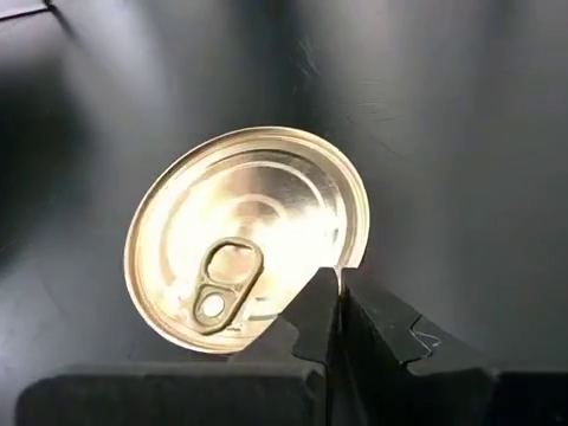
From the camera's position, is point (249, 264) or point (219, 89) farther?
point (219, 89)

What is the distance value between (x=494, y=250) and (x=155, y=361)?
14.6 centimetres

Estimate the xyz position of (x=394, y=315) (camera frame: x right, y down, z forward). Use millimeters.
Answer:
(22, 20, 73)

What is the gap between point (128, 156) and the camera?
9.01 inches

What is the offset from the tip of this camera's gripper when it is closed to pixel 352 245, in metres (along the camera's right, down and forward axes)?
(0.006, -0.010, 0.011)

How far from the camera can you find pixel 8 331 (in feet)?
0.609

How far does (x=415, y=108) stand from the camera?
196 mm

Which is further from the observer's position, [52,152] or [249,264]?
[52,152]

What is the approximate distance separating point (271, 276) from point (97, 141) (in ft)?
0.580

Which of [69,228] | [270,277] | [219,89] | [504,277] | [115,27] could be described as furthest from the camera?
[115,27]

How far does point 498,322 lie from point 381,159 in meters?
0.088

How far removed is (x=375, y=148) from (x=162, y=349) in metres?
0.134

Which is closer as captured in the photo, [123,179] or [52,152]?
[123,179]

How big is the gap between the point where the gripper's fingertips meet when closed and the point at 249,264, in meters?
0.032

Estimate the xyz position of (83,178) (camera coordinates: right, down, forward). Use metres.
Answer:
(-0.116, -0.020, 0.229)

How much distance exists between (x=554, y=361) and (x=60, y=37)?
1.290 feet

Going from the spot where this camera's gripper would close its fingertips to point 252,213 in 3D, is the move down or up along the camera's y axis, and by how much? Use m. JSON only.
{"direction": "up", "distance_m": 0.020}

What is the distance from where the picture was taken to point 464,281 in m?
0.146

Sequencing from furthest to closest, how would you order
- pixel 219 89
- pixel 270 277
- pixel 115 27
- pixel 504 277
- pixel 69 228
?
pixel 115 27
pixel 219 89
pixel 69 228
pixel 504 277
pixel 270 277

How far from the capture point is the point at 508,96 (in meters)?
0.186

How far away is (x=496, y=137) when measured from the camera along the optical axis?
17.6 centimetres

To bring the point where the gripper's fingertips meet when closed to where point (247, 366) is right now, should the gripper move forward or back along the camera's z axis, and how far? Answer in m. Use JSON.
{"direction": "back", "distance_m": 0.074}

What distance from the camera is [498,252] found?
0.487 feet

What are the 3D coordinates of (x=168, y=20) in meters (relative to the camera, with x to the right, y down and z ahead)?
(-0.088, -0.148, 0.300)

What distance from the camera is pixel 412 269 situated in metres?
0.154

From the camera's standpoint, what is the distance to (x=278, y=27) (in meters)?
0.261

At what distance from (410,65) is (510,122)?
6.5 centimetres
